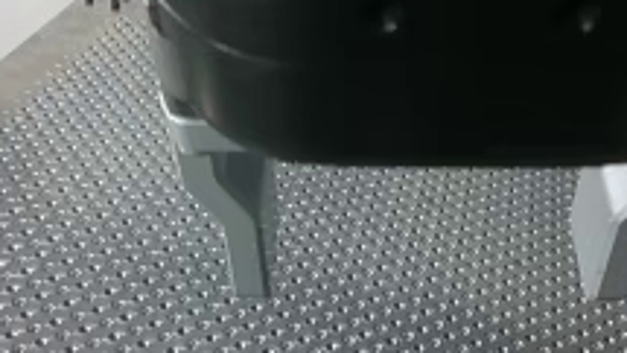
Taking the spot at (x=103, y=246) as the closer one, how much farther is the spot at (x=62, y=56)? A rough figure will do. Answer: 23 centimeters.
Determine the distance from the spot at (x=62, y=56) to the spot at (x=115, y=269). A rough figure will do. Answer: 33 centimeters.
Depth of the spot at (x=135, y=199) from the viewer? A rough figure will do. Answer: 72 centimeters.
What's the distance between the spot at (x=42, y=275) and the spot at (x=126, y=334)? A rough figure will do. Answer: 8 centimeters.
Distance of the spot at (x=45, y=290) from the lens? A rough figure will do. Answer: 62 centimeters.
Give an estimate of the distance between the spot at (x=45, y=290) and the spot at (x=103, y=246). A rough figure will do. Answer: 6 centimeters.
